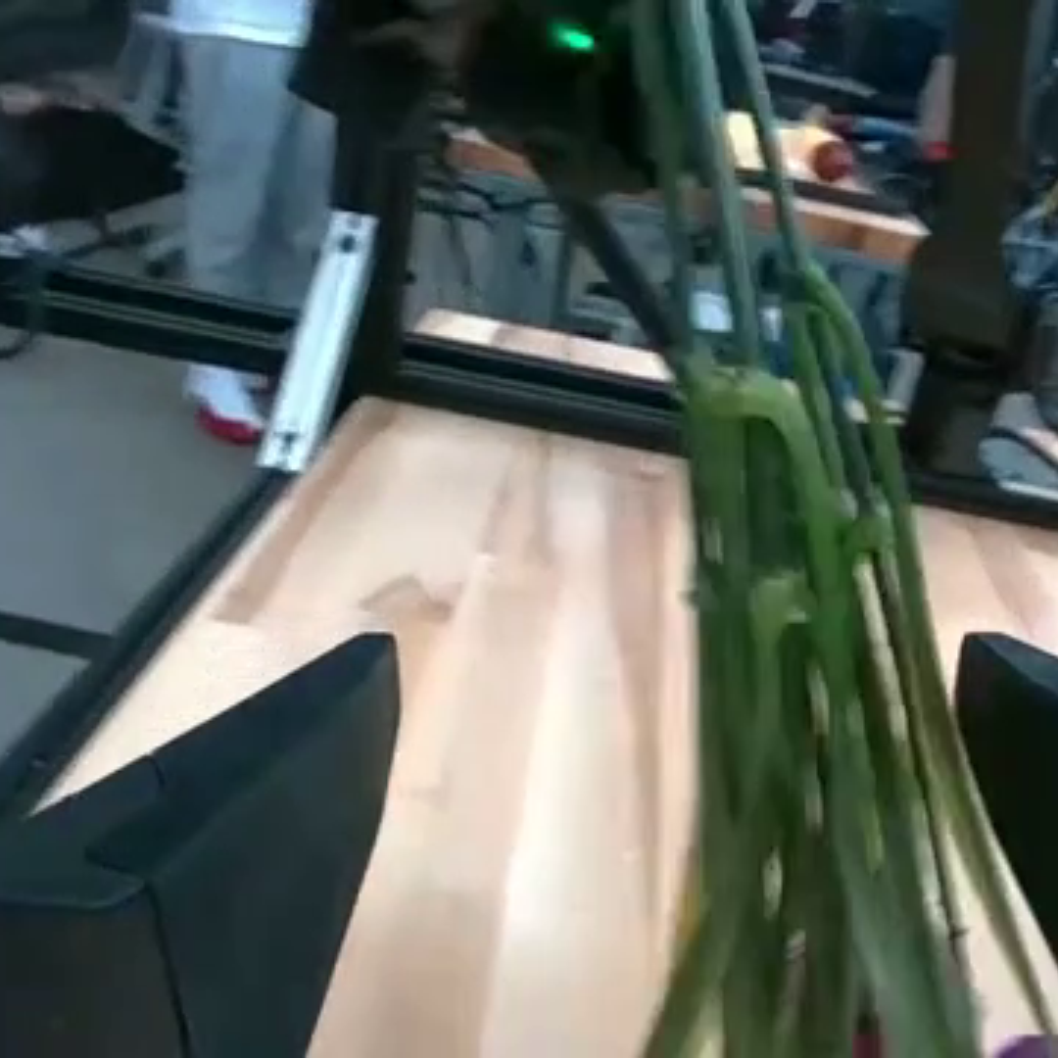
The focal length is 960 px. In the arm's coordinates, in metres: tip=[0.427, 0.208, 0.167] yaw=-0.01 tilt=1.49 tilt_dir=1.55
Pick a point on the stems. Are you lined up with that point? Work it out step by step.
Stems: pixel (794, 589)
Spot straight below the gripper: (704, 679)
Gap right in the picture ≈ 0.007 m
Gap up in the picture ≈ -0.002 m
Picture right, in the arm's axes = (cos(yaw), sin(yaw)) = (cos(-0.01), sin(-0.01)) = (1.000, -0.010)
Picture up, in the arm's axes = (-sin(yaw), cos(yaw)) = (0.010, 1.000)
Move = gap right · picture right + gap up · picture up = 0.007 · (1.000, -0.010) + (-0.002) · (0.010, 1.000) = (0.007, -0.002) m
Target = tip + move = (0.427, 0.208) + (0.007, -0.002) = (0.434, 0.206) m
Distance to move = √(0.007² + (-0.002)²) = 0.007 m
Lined up (within 0.02 m)? 0.007 < 0.02, so yes
